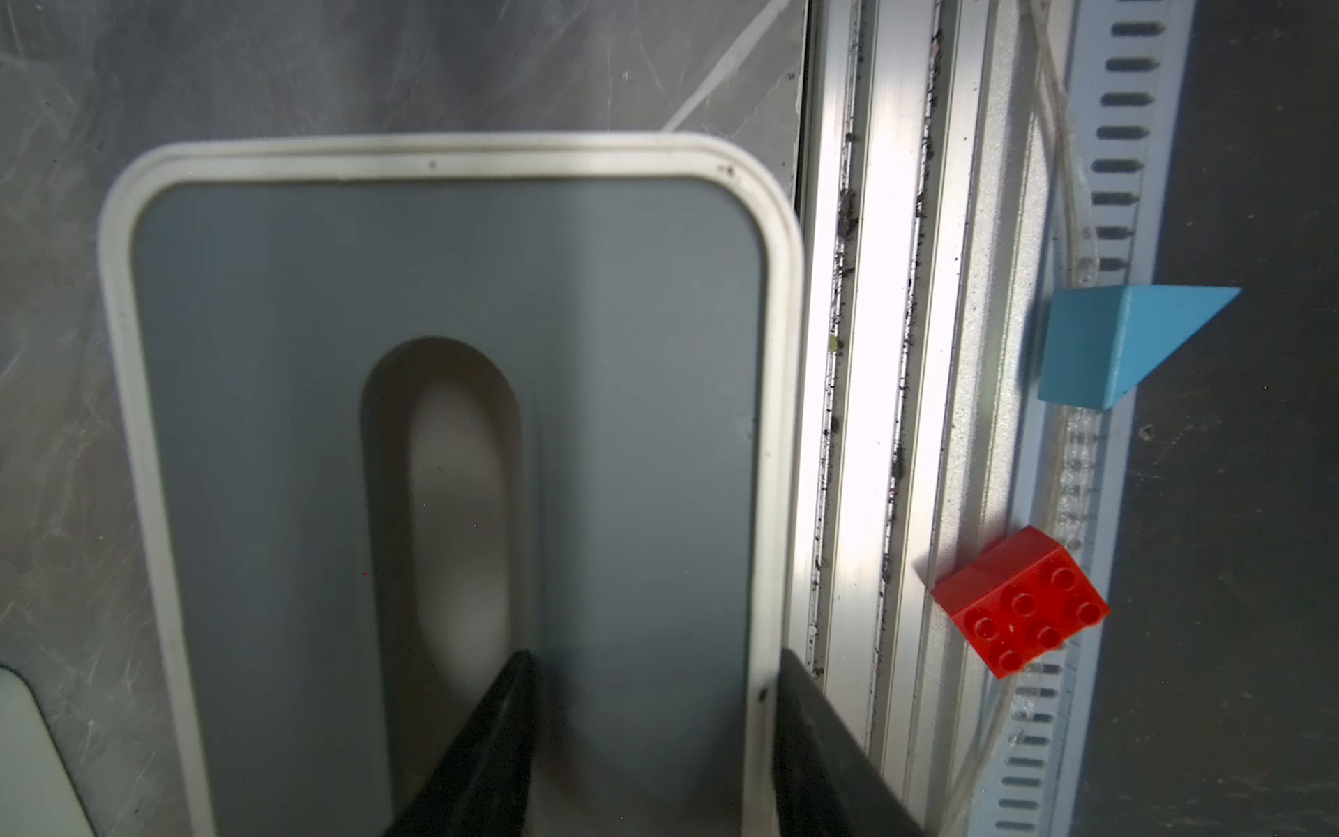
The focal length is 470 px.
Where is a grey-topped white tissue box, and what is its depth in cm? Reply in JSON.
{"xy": [290, 363], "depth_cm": 7.9}
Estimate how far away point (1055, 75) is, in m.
0.17
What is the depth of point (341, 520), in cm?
8.2
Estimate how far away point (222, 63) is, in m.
0.19
